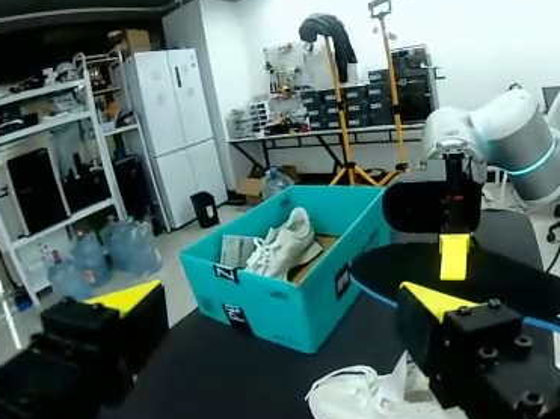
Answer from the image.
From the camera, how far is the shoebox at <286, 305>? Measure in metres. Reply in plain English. The scene depth at the shoebox at <286, 305> is 0.48 m.
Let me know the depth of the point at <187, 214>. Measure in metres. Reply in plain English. The range from the camera to the point at <187, 214> is 3.49 m.
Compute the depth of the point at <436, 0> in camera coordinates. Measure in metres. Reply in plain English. In this image, the depth of the point at <436, 0> is roughly 2.35 m.
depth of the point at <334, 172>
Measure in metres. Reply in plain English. Relative to the camera, the point at <334, 172> sits at a depth of 3.59 m.
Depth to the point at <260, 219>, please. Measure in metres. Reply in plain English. The point at <260, 219> appears at a camera distance of 0.80 m.
